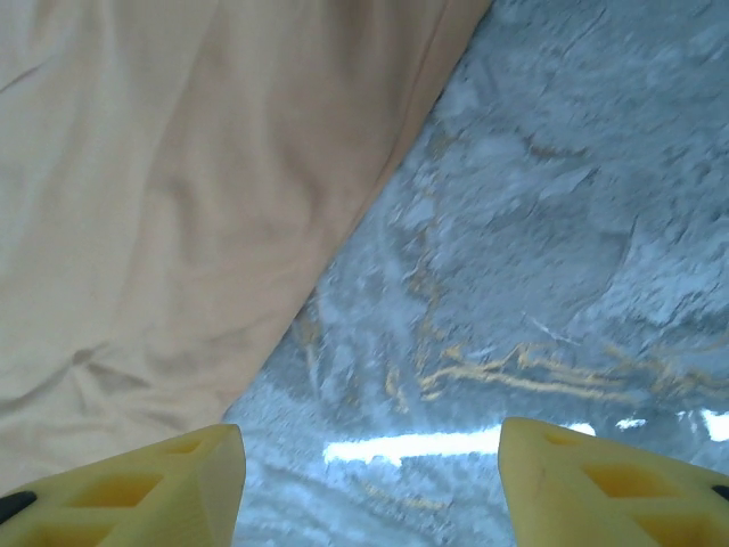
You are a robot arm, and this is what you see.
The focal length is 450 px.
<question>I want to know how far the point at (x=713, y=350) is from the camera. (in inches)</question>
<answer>4.8</answer>
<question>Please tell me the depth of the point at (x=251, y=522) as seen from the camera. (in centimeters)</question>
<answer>20.4</answer>
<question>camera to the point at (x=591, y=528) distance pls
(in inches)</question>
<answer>2.3</answer>
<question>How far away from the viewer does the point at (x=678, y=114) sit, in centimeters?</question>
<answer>11.1</answer>
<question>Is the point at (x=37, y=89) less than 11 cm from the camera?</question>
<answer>no</answer>
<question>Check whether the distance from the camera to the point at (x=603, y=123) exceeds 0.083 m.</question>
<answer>yes</answer>
